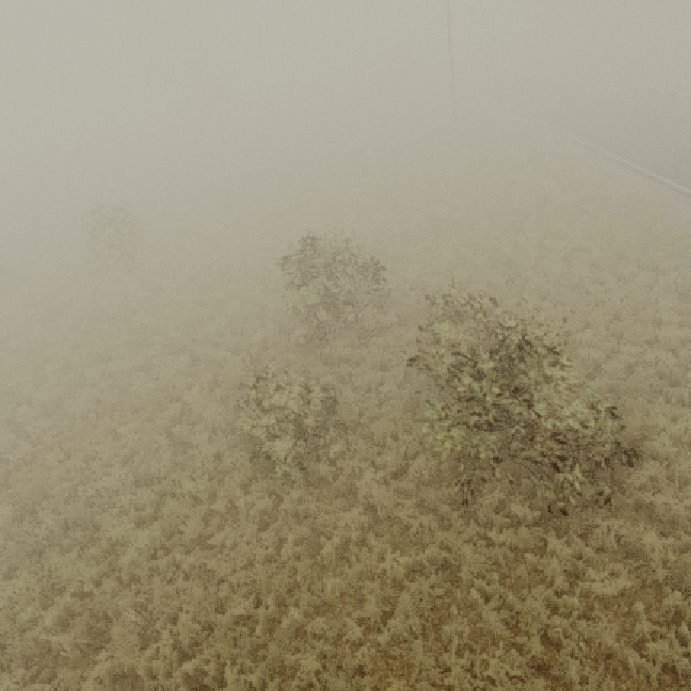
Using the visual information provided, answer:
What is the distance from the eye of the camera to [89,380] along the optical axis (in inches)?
551

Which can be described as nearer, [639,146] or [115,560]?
[115,560]

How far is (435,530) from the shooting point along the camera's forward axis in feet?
28.1

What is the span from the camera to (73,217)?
28869mm

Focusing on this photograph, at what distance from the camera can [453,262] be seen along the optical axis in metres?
16.2

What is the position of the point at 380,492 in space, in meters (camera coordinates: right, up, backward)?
(0.67, -2.76, -9.19)

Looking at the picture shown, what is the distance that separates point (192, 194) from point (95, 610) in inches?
1039

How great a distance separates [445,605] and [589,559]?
2468 millimetres

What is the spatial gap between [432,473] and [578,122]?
27.4 meters

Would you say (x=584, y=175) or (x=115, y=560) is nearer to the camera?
(x=115, y=560)

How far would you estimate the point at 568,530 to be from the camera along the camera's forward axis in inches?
329

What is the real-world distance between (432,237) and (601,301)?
7.01 m

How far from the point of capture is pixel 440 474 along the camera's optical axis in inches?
379

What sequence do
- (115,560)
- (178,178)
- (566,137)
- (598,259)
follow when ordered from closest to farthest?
(115,560), (598,259), (566,137), (178,178)

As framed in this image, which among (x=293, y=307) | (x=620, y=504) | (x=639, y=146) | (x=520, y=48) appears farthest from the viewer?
(x=520, y=48)

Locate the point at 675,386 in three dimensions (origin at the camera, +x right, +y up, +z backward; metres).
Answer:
(7.44, -0.88, -10.46)

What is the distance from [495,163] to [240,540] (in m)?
22.0

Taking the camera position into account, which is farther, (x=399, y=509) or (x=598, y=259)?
(x=598, y=259)

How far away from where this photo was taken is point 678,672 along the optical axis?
20.6 ft

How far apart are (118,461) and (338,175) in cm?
2116

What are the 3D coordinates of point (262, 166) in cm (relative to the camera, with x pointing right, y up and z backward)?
(-582, 1265, -3175)
